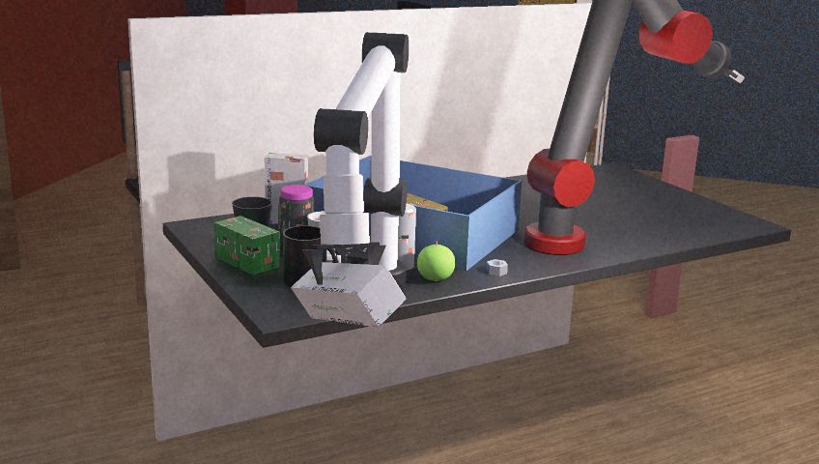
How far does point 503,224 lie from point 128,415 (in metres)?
1.238

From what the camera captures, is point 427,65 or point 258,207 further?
point 427,65

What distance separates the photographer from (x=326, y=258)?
6.256ft

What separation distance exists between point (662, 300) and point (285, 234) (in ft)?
6.226

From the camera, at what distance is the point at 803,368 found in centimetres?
307.5

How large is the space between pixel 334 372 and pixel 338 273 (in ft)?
4.136

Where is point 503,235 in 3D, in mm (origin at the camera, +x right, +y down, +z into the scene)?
(212, 8, 2170)

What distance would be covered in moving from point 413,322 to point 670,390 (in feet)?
2.649

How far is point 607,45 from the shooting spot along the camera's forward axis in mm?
2008

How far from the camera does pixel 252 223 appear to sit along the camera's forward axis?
200.2 centimetres

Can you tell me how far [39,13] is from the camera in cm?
442.3

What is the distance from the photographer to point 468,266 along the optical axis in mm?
2010

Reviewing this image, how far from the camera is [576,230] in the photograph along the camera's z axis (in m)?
2.157

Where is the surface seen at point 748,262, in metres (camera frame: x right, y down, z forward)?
(1.389, 0.125, 3.957)

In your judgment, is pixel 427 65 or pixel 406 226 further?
pixel 427 65

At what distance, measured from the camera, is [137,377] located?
2886mm
